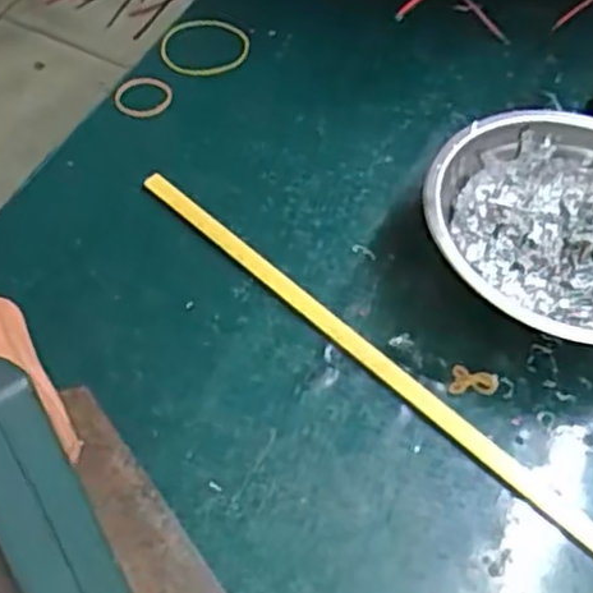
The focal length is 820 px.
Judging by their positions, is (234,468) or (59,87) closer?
(234,468)

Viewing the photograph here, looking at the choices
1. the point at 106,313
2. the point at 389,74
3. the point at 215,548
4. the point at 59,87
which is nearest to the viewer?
the point at 215,548

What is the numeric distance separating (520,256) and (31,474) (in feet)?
0.905

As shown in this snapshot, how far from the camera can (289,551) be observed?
0.322 metres

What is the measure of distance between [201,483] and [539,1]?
36.5cm

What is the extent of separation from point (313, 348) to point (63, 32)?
1.343 metres

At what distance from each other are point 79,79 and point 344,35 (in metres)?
1.121

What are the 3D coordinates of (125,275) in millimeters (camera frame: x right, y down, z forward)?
(-81, -10, 380)

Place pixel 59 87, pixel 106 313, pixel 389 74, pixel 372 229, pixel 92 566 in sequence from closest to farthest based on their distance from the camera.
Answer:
1. pixel 92 566
2. pixel 106 313
3. pixel 372 229
4. pixel 389 74
5. pixel 59 87

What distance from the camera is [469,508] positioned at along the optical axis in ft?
1.123

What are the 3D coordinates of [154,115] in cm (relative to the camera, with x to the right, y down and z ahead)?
(-7.9, -10.1, 44.4)

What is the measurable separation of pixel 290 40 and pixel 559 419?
10.59 inches

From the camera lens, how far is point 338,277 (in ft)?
1.305

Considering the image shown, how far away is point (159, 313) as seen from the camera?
37.4 centimetres

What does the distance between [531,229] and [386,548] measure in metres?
0.174

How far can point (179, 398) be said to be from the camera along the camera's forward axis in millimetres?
354

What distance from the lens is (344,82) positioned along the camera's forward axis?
47.6 centimetres

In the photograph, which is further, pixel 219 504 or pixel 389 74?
pixel 389 74

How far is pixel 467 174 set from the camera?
0.410 m

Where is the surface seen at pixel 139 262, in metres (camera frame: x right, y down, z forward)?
(-0.076, -0.016, 0.386)

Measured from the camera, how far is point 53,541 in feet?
0.647

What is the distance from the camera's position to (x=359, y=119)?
460 millimetres

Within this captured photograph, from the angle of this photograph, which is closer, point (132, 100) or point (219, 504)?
point (219, 504)
